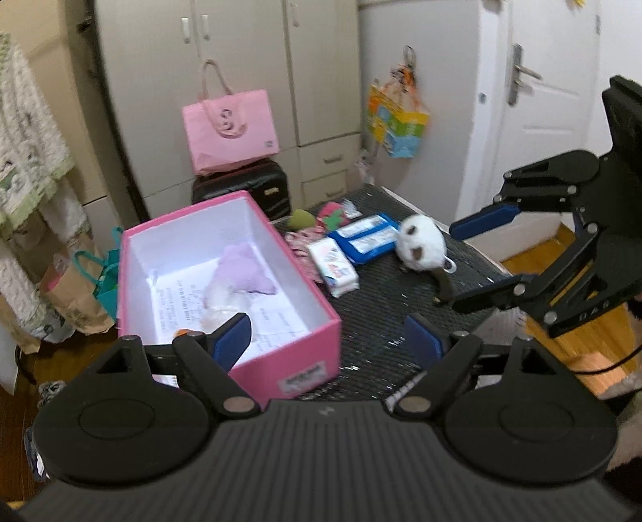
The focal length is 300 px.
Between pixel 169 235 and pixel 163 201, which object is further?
pixel 163 201

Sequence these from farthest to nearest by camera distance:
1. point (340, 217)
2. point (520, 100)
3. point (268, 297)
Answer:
point (520, 100) → point (340, 217) → point (268, 297)

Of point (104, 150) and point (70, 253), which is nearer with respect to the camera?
point (70, 253)

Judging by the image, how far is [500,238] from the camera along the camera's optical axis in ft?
4.014

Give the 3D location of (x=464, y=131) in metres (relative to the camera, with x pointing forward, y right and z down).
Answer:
(0.839, 0.451, -0.378)

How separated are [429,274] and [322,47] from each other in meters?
1.089

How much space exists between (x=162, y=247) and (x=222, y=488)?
46.2 centimetres

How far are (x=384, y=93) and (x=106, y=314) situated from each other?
136.9 centimetres

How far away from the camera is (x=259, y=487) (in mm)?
36

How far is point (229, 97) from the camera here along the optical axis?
94.8cm

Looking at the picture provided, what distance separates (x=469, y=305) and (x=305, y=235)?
36.1 centimetres

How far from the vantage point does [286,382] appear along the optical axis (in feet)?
0.901

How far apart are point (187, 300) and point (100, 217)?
103.7 centimetres

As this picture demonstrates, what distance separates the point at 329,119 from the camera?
1278 mm

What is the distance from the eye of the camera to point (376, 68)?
44.25 inches

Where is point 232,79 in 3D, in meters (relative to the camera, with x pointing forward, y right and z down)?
(0.965, -0.351, -0.640)

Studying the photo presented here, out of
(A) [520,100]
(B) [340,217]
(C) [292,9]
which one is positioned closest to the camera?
(B) [340,217]

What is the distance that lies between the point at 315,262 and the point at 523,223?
1.277 meters

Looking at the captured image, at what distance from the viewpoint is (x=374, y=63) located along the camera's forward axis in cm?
112.5

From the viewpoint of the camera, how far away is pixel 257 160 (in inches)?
41.95

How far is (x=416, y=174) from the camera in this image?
3.792 feet

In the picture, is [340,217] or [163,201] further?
[163,201]

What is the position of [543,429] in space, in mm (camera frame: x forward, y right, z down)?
(42, 46, 38)
